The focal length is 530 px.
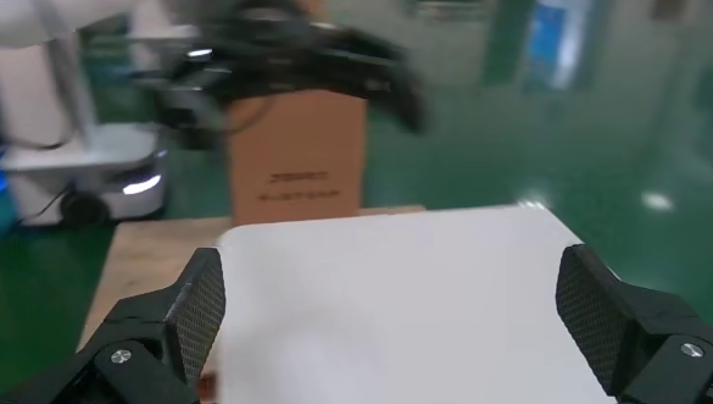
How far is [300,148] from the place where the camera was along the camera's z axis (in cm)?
164.9

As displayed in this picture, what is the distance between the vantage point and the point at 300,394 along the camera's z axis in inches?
23.36

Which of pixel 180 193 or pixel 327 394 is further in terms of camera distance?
pixel 180 193

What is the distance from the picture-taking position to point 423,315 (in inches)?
28.05

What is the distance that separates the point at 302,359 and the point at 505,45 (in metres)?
3.943

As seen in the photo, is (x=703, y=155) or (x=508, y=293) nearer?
(x=508, y=293)

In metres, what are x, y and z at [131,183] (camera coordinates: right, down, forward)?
(-0.878, -0.070, 2.083)

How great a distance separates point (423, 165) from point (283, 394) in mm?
1968

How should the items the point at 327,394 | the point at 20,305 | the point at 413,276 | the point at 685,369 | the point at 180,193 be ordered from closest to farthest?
the point at 685,369, the point at 327,394, the point at 413,276, the point at 20,305, the point at 180,193

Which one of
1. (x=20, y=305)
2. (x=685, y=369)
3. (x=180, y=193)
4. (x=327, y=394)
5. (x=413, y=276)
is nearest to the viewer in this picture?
(x=685, y=369)

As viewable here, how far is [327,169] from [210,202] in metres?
0.819

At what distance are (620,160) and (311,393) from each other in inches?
90.71

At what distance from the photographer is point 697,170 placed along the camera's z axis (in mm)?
2370

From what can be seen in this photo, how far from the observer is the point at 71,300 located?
1692mm

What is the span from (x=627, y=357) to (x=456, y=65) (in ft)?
11.878

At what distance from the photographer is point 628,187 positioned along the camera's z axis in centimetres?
226.5

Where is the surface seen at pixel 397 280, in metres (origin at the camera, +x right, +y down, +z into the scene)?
(0.061, 0.115, 0.778)

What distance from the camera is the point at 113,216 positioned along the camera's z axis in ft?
6.924

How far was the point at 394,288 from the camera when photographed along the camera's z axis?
29.91 inches

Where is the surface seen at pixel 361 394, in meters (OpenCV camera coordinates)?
(0.006, 0.220, 0.596)

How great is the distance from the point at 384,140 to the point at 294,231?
1.876 metres

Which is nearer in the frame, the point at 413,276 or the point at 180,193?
the point at 413,276

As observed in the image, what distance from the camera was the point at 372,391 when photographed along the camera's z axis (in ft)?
1.971
